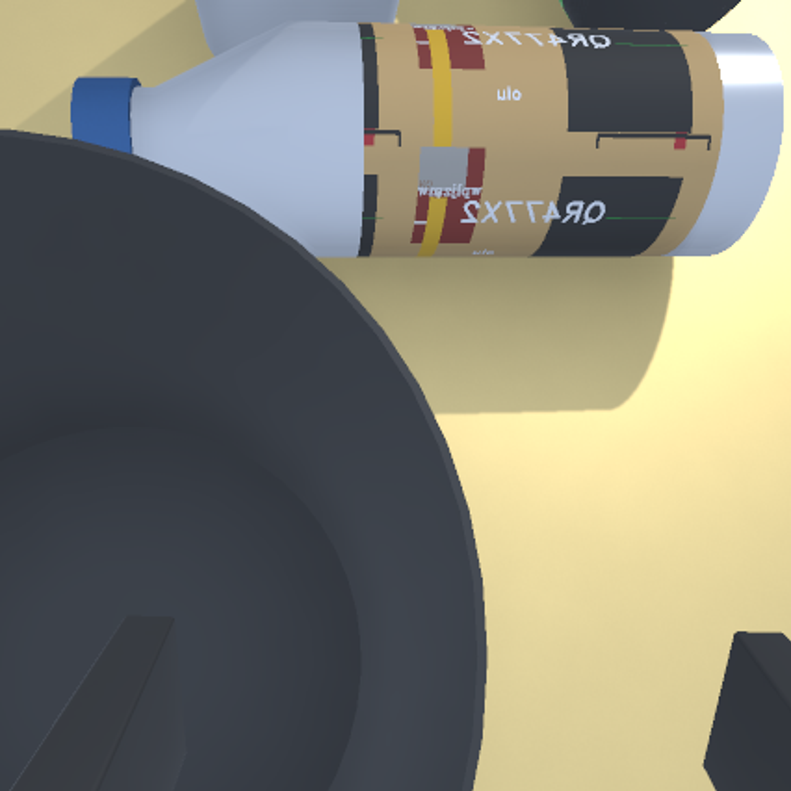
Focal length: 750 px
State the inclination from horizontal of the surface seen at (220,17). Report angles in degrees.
85 degrees

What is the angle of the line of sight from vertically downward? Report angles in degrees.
23 degrees

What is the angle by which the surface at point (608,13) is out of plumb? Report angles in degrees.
0 degrees

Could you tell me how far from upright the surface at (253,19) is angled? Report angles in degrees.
4 degrees

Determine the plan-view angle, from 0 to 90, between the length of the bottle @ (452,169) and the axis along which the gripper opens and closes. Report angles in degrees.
4 degrees

